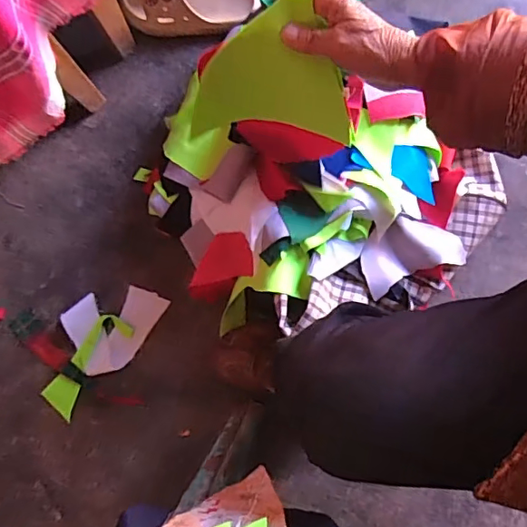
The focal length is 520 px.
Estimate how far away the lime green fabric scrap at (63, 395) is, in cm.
74.6
